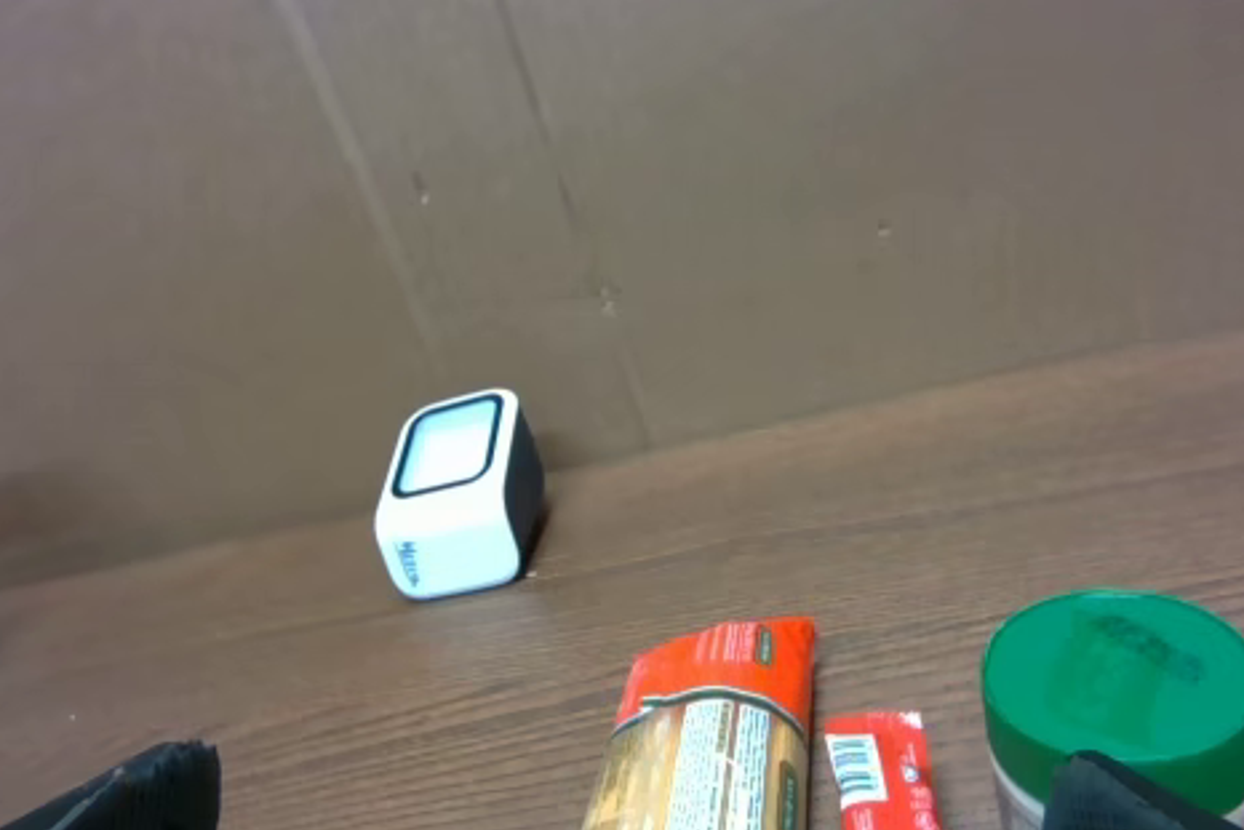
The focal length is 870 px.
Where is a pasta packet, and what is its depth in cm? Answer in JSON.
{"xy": [698, 796], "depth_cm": 28.6}
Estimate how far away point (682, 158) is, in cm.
56.8
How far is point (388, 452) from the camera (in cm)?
71.8
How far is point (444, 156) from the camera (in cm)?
59.5
